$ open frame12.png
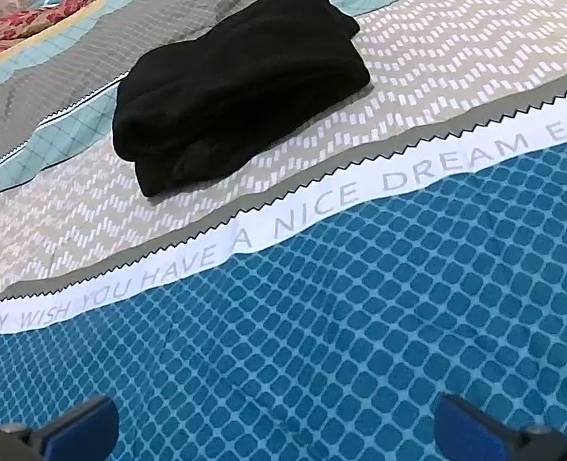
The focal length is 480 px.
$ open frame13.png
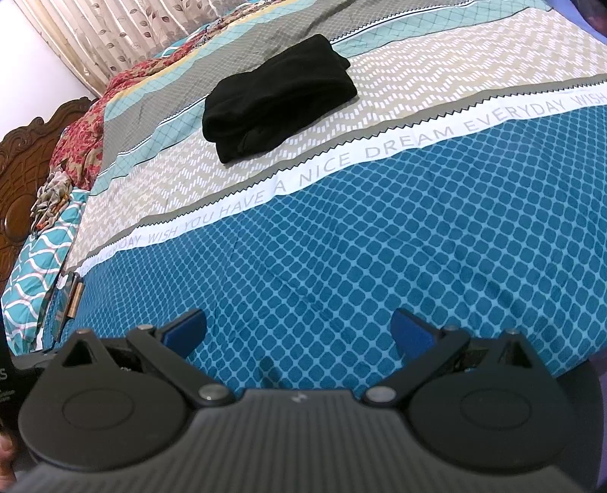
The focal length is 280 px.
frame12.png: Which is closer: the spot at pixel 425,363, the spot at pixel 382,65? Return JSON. {"estimate": "spot at pixel 425,363"}
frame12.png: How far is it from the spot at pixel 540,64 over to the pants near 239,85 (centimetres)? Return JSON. {"estimate_cm": 23.4}
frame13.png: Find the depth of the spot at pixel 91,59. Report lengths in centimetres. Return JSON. {"estimate_cm": 106.7}
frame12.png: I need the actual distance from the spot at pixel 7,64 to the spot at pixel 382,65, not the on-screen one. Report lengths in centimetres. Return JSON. {"estimate_cm": 87.8}
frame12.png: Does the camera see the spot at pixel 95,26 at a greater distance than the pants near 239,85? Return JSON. {"estimate": true}
